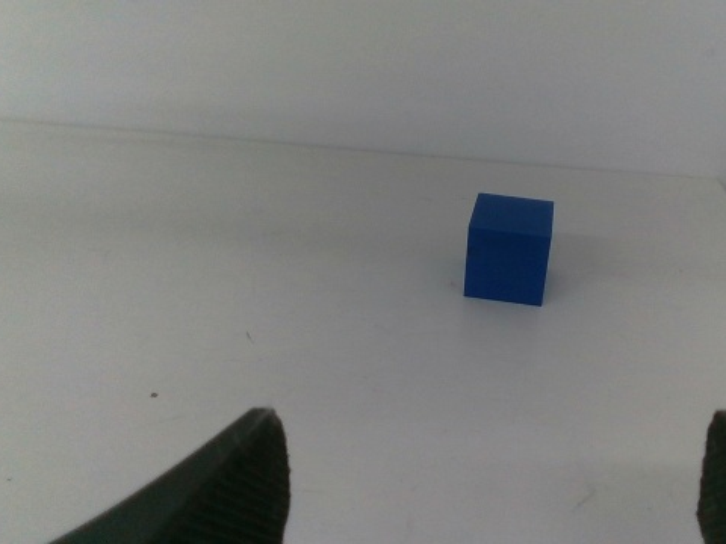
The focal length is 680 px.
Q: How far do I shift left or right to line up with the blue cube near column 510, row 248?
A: Right 0.8 inches.
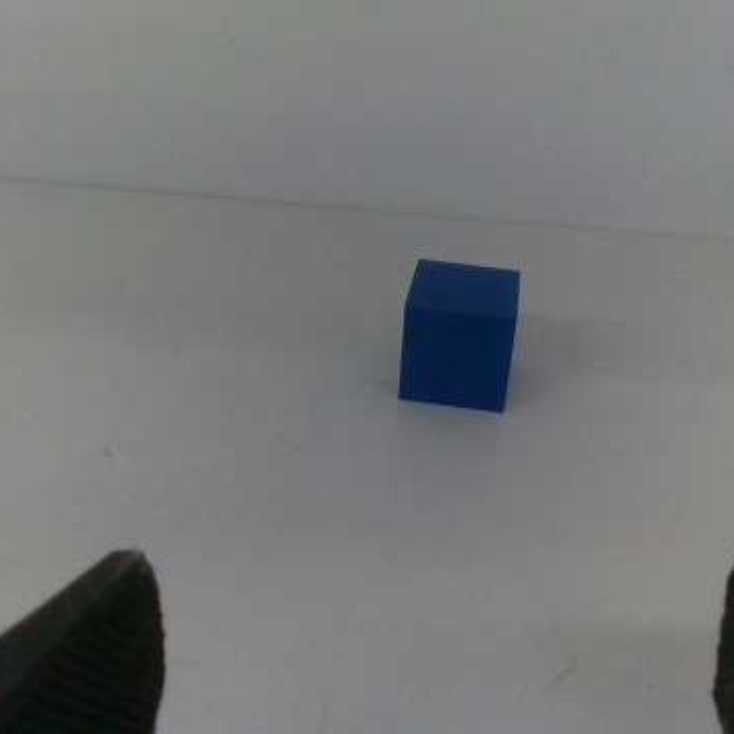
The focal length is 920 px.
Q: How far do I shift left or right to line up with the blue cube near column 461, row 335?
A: Right 0.8 inches.
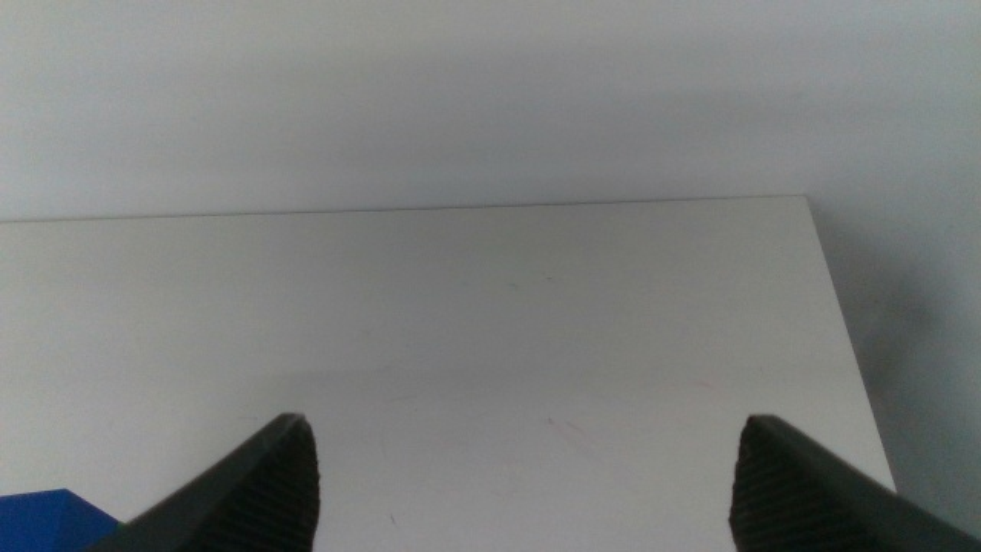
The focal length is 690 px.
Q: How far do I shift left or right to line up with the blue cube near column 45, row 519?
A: Left 9.5 inches.
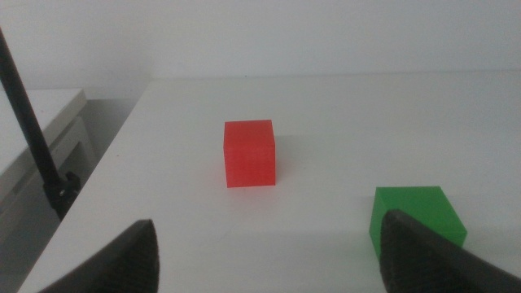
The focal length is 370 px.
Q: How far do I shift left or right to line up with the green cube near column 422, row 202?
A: Right 4.8 inches.
